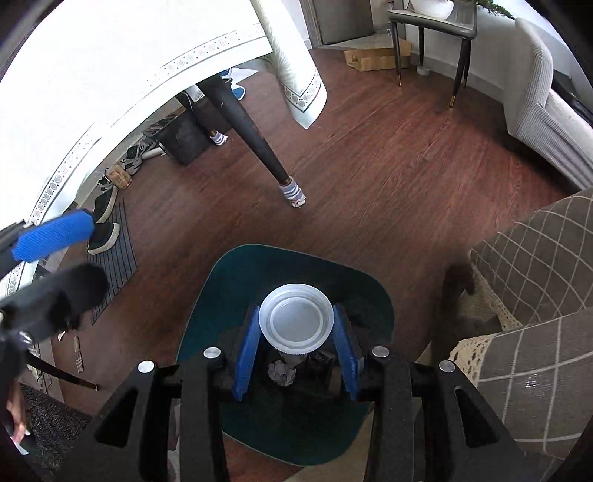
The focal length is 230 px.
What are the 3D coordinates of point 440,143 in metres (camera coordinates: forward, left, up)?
(0.635, -0.526, 0.386)

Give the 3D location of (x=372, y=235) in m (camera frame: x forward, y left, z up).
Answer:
(0.551, -0.193, 0.037)

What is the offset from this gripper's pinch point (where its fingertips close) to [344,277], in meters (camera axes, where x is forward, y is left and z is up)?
(0.122, -0.054, 0.006)

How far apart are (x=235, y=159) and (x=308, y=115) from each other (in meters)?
0.563

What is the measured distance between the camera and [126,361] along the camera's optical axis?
1.801 feet

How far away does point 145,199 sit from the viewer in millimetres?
871

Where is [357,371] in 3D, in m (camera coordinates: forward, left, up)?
(0.069, -0.022, -0.042)

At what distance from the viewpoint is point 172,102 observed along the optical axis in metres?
0.693

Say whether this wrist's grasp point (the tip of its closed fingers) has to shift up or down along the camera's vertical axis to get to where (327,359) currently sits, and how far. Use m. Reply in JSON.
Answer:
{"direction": "down", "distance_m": 0.188}

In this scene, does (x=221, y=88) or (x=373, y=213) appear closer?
(x=221, y=88)

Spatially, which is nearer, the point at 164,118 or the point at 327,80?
the point at 164,118

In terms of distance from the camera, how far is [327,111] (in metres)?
0.833

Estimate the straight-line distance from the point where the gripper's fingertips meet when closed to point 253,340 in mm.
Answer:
40

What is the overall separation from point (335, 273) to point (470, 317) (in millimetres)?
365

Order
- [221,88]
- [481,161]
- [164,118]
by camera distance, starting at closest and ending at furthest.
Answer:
[221,88]
[481,161]
[164,118]

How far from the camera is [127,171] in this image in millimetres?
1001

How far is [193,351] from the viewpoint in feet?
0.818

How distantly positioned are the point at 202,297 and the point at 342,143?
0.690 meters

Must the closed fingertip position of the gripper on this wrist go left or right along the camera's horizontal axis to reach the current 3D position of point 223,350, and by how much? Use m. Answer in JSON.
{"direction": "left", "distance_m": 0.029}

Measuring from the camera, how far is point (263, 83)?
1.148 meters

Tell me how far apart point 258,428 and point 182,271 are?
53.9 cm

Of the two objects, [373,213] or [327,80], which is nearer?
[373,213]

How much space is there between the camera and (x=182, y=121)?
72.0 centimetres

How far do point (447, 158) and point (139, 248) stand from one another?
1.177 meters

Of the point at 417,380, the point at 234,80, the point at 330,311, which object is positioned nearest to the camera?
the point at 417,380

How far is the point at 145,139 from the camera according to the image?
103.3 cm

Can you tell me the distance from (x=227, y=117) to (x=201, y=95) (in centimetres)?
53.2
